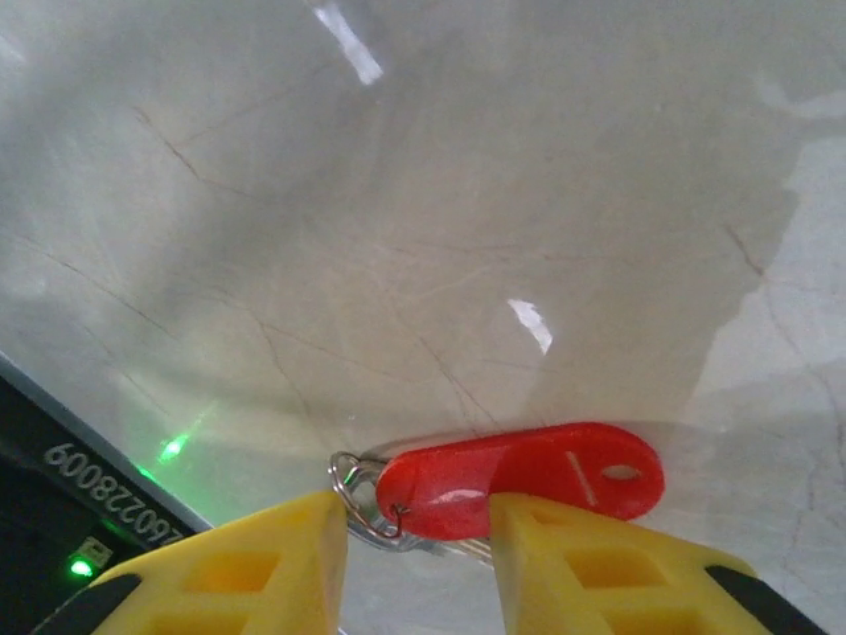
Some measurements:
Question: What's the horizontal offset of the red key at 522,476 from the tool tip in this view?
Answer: 0.7 in to the right

